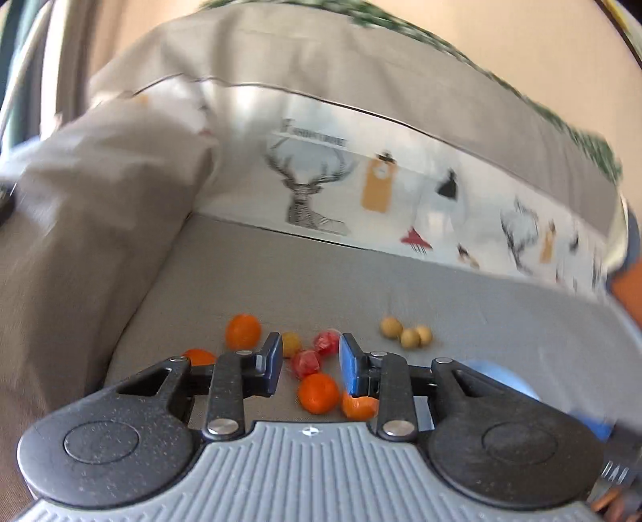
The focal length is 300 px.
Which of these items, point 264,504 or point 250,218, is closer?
point 264,504

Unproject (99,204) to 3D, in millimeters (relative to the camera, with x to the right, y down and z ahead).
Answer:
(-169, -50, 187)

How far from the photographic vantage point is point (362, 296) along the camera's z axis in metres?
0.44

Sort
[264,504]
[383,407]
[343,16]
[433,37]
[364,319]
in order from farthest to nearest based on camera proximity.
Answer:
[433,37] → [343,16] → [364,319] → [383,407] → [264,504]

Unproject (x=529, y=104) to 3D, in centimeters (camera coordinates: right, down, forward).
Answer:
(62.9, -47.6, 60.4)

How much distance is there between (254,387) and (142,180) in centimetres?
23.8

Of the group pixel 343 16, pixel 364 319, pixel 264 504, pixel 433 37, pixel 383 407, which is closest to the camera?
pixel 264 504

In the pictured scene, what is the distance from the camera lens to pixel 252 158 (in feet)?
1.81

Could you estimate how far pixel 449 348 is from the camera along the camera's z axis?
0.39 metres

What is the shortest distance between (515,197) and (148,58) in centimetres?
93.2

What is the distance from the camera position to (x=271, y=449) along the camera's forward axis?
0.178ft

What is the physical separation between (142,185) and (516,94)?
36.20 inches

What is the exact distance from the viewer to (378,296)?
0.45m

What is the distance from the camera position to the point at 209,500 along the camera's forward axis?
0.04 meters

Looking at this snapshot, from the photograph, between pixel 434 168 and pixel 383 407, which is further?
pixel 434 168

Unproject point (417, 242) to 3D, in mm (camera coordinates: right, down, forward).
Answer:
(221, -53, 616)

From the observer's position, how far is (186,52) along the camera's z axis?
1.417ft

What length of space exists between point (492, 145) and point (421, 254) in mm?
348

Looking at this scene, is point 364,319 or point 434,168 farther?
point 434,168

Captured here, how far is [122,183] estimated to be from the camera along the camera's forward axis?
215 millimetres

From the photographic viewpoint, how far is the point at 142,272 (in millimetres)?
263

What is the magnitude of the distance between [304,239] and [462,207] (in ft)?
1.32

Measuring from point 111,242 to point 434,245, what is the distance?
23.97 inches
